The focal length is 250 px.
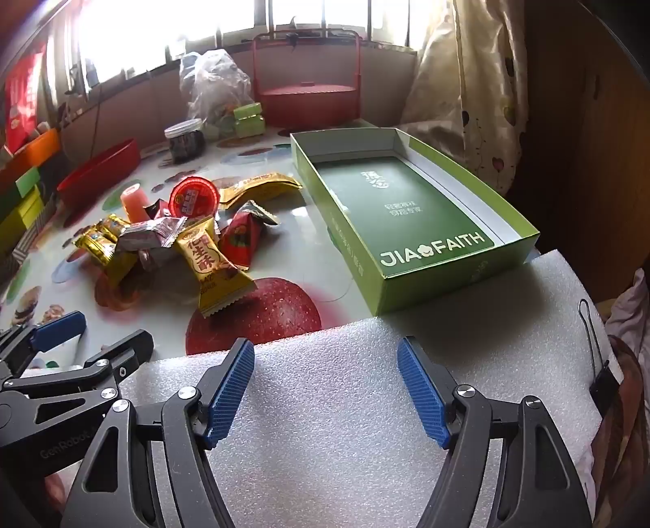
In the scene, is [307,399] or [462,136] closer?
[307,399]

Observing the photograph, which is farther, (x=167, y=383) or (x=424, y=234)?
(x=424, y=234)

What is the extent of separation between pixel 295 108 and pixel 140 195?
1.095 feet

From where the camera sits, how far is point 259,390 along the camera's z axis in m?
0.11

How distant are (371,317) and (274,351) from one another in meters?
0.06

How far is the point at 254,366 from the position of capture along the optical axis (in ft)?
0.38

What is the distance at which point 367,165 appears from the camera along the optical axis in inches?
10.81

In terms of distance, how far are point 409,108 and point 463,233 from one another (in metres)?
0.64

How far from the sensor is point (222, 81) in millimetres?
355

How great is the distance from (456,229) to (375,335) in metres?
0.13

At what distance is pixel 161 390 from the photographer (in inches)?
4.13

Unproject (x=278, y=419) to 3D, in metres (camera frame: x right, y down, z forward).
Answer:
(-0.021, 0.066, 0.099)

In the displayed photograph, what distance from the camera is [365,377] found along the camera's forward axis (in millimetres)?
112

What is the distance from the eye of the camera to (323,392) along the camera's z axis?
108 mm

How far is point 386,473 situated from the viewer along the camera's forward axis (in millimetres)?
80

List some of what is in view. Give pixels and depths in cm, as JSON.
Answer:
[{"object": "green box", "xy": [410, 215], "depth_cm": 20.4}]

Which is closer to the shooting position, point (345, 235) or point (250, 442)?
point (250, 442)

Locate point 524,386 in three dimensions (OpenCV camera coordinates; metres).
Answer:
(0.113, 0.062, 0.096)
